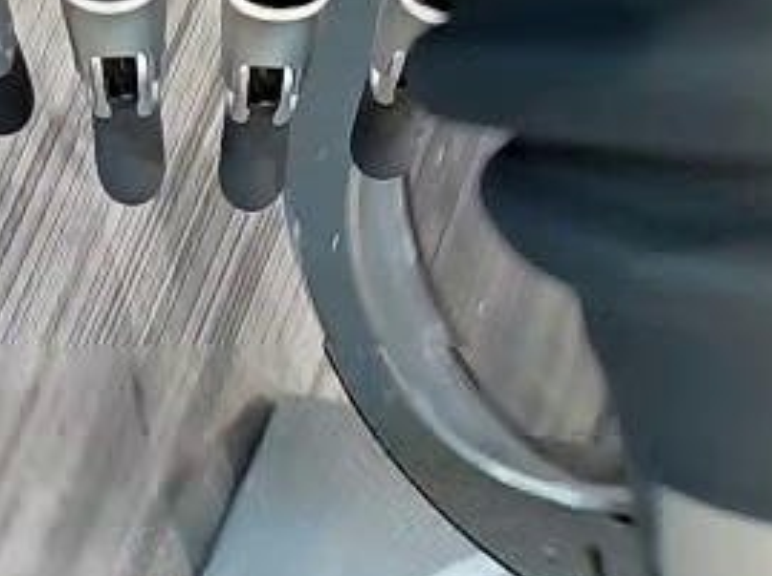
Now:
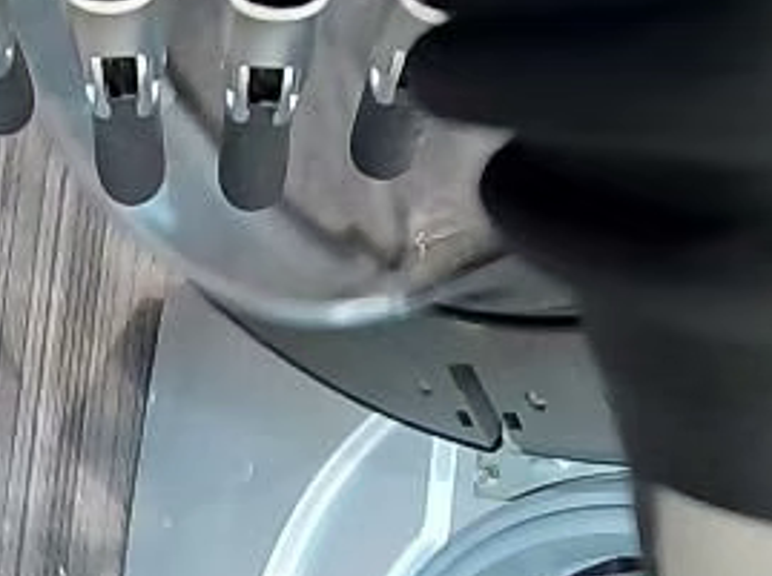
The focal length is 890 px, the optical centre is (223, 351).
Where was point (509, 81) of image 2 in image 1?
on the gripper
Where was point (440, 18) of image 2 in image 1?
on the gripper
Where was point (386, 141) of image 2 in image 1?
on the gripper
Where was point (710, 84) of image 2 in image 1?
on the gripper
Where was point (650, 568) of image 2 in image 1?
on the gripper
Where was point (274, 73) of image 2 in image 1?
on the gripper
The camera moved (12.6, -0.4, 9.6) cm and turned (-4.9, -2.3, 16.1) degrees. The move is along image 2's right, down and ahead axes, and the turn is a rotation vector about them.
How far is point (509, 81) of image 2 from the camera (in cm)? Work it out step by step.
In image 1: it moves with the camera, so can't triangulate
Estimated depth ≈ 6.6 cm
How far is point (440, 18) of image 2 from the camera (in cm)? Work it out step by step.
In image 1: it moves with the camera, so can't triangulate
Estimated depth ≈ 7.2 cm
